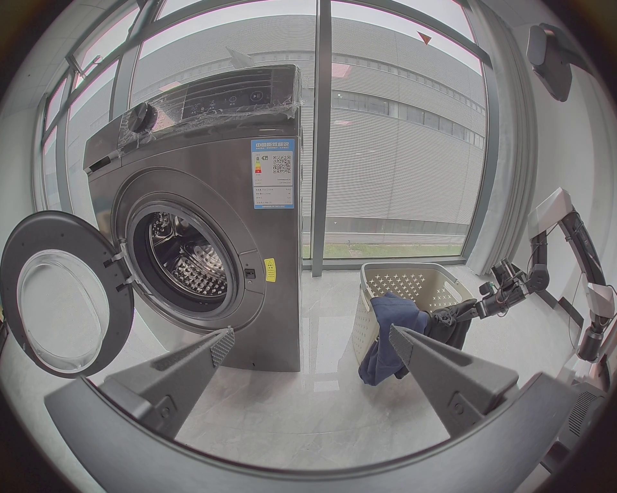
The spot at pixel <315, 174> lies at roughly 845 millimeters from the camera.
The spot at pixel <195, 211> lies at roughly 273 millimeters from the camera.
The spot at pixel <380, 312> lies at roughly 367 millimeters from the camera.
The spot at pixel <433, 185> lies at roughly 1024 millimeters from the camera.
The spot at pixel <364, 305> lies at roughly 521 millimeters from the camera.
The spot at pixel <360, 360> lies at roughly 542 millimeters from the camera.
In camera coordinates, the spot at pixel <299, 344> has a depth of 437 millimeters.
